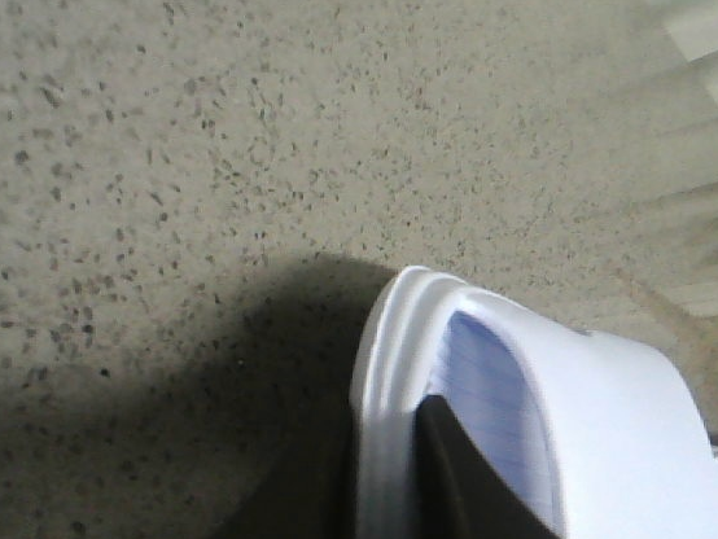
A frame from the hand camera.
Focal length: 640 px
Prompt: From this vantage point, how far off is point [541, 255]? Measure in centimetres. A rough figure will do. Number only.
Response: 28

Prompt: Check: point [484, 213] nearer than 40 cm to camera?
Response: Yes

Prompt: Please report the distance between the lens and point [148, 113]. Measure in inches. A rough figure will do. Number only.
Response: 6

